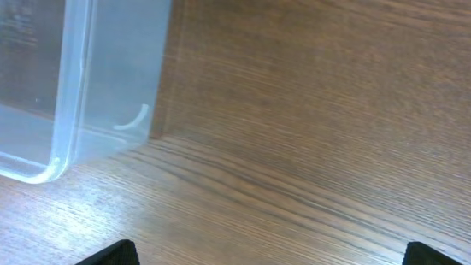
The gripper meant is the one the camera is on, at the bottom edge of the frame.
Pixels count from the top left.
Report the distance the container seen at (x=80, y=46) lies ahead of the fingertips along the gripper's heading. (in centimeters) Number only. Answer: 7.5
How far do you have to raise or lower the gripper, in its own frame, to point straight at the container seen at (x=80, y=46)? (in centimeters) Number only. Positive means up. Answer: 6.2
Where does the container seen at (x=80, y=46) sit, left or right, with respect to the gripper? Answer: left
